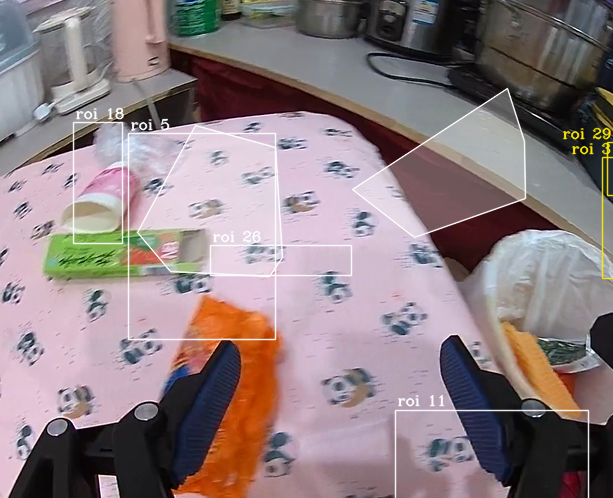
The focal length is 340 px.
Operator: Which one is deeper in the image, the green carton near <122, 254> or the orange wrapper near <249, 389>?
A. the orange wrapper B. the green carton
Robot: B.
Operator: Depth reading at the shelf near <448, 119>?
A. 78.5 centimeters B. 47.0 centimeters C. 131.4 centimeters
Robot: B.
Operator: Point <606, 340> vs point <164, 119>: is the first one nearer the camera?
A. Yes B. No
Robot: A.
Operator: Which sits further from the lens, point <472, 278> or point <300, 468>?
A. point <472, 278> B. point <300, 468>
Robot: A.
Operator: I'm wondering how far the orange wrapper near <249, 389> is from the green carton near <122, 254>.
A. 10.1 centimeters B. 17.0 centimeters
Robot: B.
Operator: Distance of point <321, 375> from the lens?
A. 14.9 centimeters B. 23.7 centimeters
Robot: B.
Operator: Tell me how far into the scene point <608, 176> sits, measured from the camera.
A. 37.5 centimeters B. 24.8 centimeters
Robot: A.
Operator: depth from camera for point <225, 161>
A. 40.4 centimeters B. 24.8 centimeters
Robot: A.
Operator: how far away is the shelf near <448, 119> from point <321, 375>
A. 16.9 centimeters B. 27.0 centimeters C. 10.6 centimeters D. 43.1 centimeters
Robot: D.
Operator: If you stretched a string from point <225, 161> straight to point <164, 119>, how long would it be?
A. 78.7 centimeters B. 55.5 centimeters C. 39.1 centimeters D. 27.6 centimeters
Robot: C.
